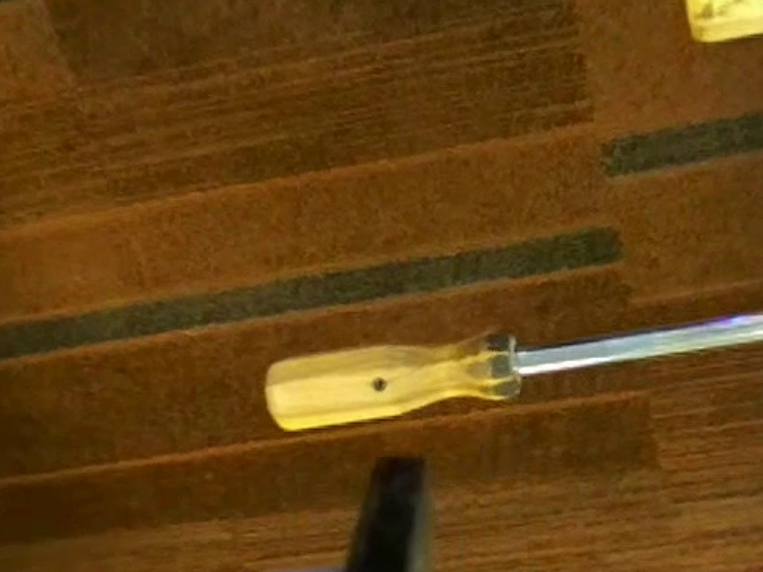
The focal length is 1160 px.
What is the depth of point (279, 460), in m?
1.593
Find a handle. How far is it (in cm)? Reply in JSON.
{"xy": [346, 386], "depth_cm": 55.0}
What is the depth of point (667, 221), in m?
1.381
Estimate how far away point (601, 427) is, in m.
1.509
